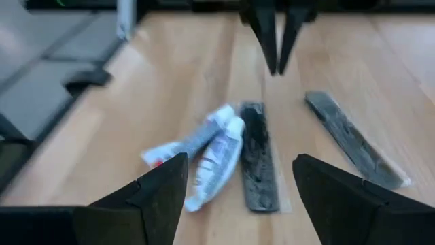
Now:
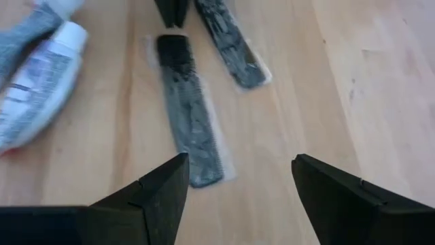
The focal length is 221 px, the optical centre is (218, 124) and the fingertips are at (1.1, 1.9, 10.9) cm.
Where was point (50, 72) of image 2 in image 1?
[226, 149]
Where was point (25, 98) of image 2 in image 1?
[211, 167]
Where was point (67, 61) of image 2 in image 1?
[236, 142]
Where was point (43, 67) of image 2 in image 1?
[222, 146]
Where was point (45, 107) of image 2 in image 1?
[223, 175]
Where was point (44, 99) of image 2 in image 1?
[223, 167]
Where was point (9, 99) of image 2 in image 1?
[203, 168]
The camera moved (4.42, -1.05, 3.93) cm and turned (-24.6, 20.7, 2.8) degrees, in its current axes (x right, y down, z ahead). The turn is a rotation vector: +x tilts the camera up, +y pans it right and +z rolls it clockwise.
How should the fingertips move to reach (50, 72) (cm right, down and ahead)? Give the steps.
In image 1: (226, 149)
Lens distortion: small
Without the rotation = (226, 149) rotated by (24.6, -20.7, -2.8) degrees = (139, 51)
Parallax in x = 139 - 50 = 89 px
Pixels from centre = 139 - 218 = -79 px
Depth = (focal length * move right - pixels from centre * move ahead) / parallax = (221 * 4.42 - (-79) * 3.93) / 89 = (976.82 - (-310.47)) / 89 = 1287.29 / 89 = 14.5 cm
Right of the camera = (x - centre x) * depth / focal length = (50 - 218) * 14.5 / 221 = -11.0 cm
Down from the camera = (y - centre y) * depth / focal length = (72 - 124) * 14.5 / 221 = -3.4 cm
Offset = (right, down, depth) - fingertips = (-11.0, -3.4, 14.5) - (1.1, 1.9, 10.9) = (-12.1, -5.3, 3.6) cm
Would the fingertips close on that exact spot? no
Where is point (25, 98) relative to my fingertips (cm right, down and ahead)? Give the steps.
In image 1: (211, 167)
Lens distortion: small
Without the rotation = (211, 167) rotated by (24.6, -20.7, -2.8) degrees = (124, 72)
Parallax in x = 124 - 25 = 99 px
Pixels from centre = 124 - 218 = -94 px
Depth = (focal length * move right - pixels from centre * move ahead) / parallax = (221 * 4.42 - (-94) * 3.93) / 99 = (976.82 - (-369.42)) / 99 = 1346.24 / 99 = 13.6 cm
Right of the camera = (x - centre x) * depth / focal length = (25 - 218) * 13.6 / 221 = -11.9 cm
Down from the camera = (y - centre y) * depth / focal length = (98 - 124) * 13.6 / 221 = -1.6 cm
Offset = (right, down, depth) - fingertips = (-11.9, -1.6, 13.6) - (1.1, 1.9, 10.9) = (-13.0, -3.5, 2.7) cm
Would the fingertips close on that exact spot? no
